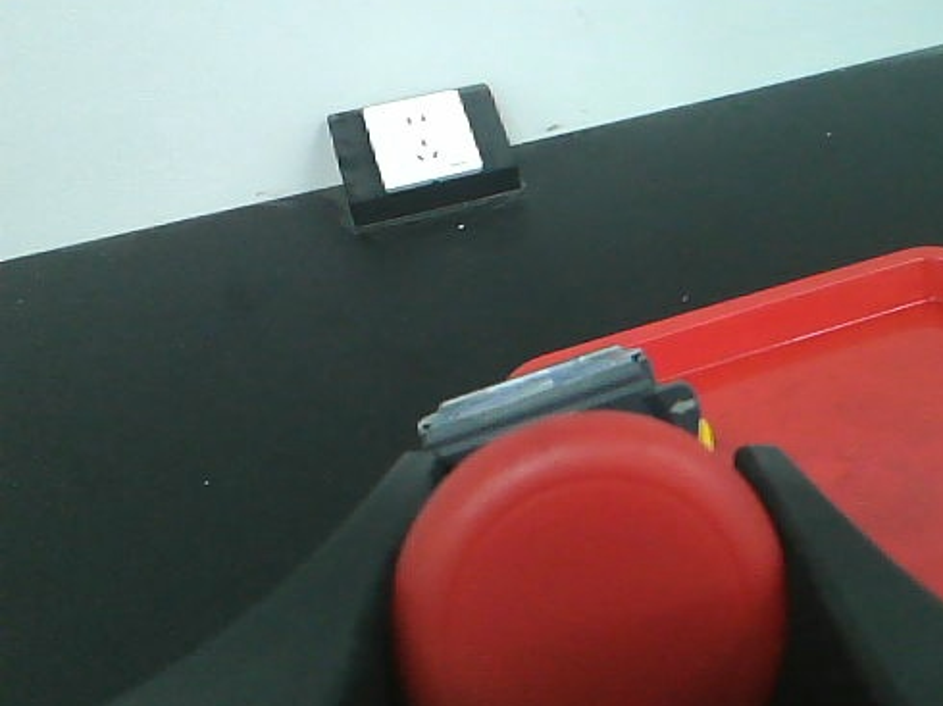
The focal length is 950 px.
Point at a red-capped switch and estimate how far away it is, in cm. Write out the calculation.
Location: (591, 597)
Edge pixels: (395, 595), (784, 595)
Size in the image = 784 − 395 = 389 px
Physical size ≈ 3.8 cm
Depth = focal length × physical size / size in the image = 950 × 3.8 / 389 = 9.3 cm
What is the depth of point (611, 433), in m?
0.097
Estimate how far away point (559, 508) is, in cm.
9.2
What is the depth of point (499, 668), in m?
0.088
